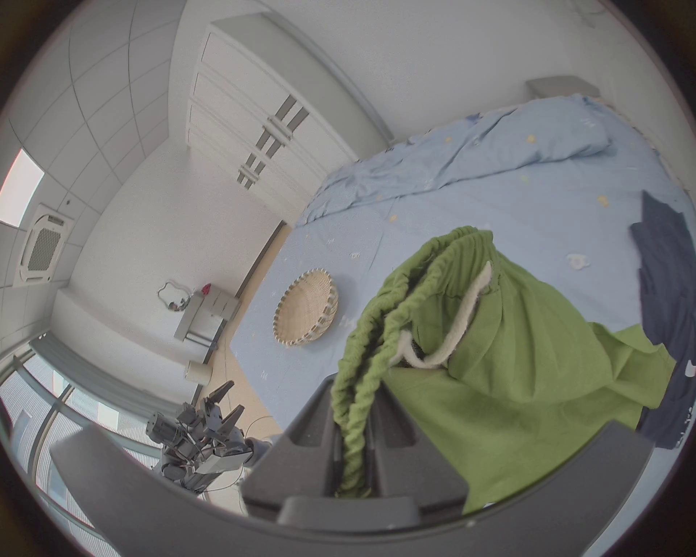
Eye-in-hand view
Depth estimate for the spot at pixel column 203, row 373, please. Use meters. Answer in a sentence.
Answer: The spot at pixel column 203, row 373 lies at roughly 2.258 m from the camera.
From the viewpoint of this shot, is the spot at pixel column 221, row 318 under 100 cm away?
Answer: no
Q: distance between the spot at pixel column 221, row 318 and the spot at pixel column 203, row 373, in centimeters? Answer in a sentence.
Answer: The 3D distance between the spot at pixel column 221, row 318 and the spot at pixel column 203, row 373 comes to 94.3 cm.
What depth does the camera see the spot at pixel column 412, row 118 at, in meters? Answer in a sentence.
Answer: The spot at pixel column 412, row 118 lies at roughly 1.148 m from the camera.
